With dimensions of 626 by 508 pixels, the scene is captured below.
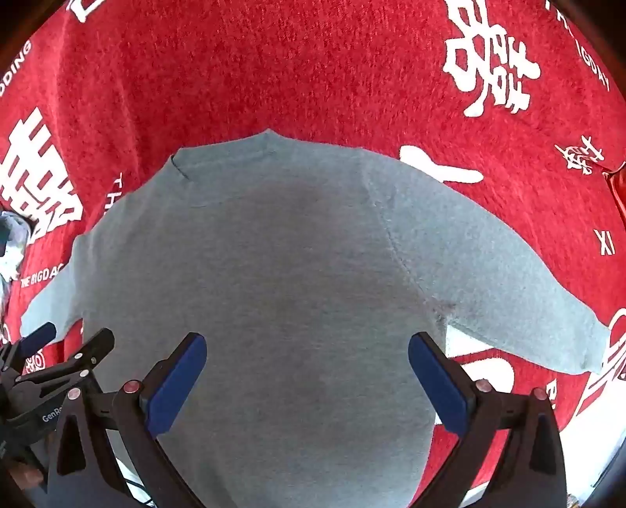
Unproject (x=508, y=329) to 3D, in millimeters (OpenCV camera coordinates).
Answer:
(189, 62, 165)

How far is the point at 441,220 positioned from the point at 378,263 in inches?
3.14

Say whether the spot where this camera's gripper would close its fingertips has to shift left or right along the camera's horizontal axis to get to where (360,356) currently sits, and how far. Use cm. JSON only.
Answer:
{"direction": "right", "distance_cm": 3.6}

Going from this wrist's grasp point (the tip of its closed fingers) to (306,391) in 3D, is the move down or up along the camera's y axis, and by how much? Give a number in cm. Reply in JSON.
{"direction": "down", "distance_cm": 5.8}

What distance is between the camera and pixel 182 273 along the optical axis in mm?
203

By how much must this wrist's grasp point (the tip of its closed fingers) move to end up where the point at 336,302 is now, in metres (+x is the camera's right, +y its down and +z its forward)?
(0.019, -0.007, 0.055)

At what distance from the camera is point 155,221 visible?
0.23 m

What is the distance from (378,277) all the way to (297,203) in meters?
0.10

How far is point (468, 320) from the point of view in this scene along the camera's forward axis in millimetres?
173

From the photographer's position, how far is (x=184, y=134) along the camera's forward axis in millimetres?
256

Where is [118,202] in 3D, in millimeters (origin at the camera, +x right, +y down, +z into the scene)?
(-257, -83, 241)

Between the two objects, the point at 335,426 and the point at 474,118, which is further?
the point at 474,118

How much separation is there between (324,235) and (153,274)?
171 millimetres

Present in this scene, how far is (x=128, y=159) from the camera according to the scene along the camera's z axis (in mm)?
269

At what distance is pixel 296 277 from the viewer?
0.19 metres

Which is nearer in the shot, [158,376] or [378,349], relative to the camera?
[158,376]

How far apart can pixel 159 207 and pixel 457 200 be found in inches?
12.75

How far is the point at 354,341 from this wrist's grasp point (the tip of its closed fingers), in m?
0.06

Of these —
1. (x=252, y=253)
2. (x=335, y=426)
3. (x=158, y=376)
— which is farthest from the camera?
(x=252, y=253)

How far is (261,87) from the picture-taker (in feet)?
0.69

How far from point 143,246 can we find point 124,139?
0.607 ft

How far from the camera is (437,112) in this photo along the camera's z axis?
223 millimetres

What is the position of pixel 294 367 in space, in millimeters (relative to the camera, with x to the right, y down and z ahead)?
(-12, 77, 169)

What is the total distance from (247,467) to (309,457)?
0.176 ft

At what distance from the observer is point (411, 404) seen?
150 mm

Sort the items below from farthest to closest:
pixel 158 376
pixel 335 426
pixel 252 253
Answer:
pixel 252 253 → pixel 335 426 → pixel 158 376
